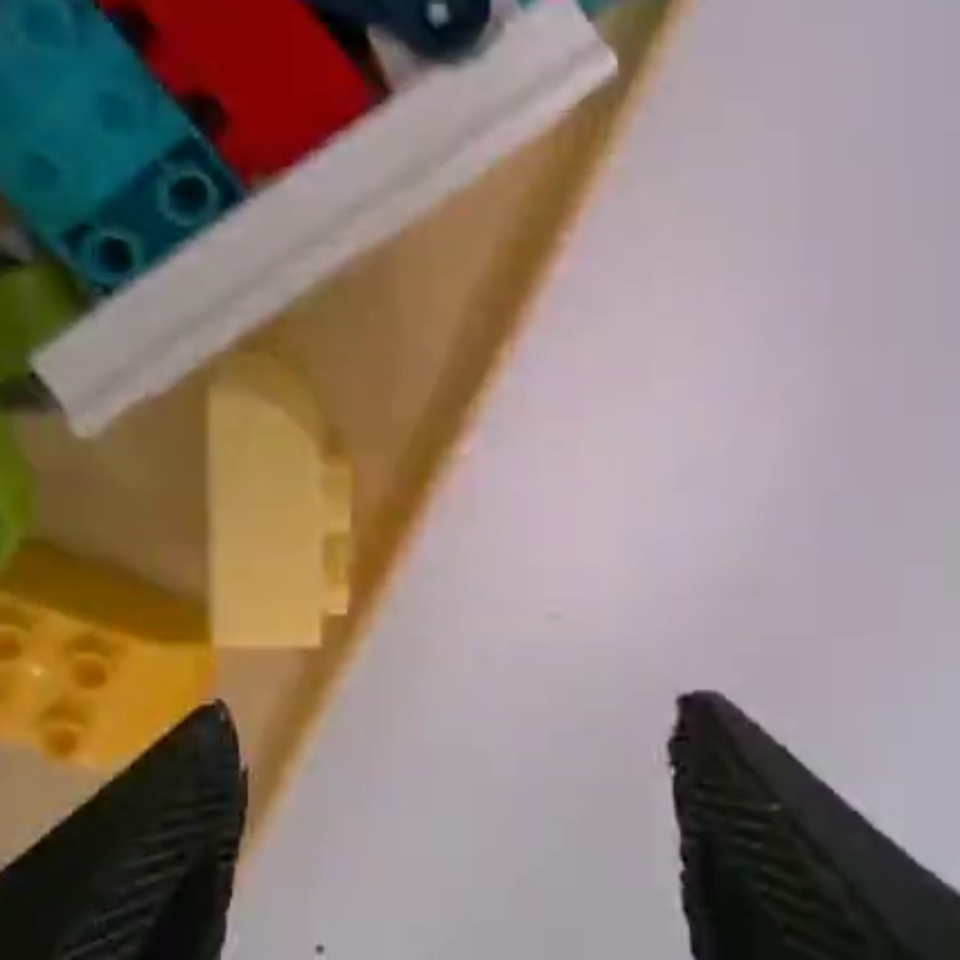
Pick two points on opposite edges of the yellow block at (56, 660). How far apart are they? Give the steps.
Real span ≈ 3.6 cm
Edge pixels: (27, 742), (92, 564)
Span in pixels = sqrt((92 - 27)^2 + (742 - 564)^2) = 189 px
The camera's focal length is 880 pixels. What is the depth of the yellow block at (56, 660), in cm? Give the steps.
Distance = focal length * real span / span in pixels = 880 * 3.6 / 189 = 16.8 cm
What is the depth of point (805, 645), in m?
0.208
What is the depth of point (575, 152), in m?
0.167
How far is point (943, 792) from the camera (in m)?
0.225
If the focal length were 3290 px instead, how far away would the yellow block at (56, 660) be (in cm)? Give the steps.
Distance = focal length * real span / span in pixels = 3290 * 3.6 / 189 = 62.7 cm
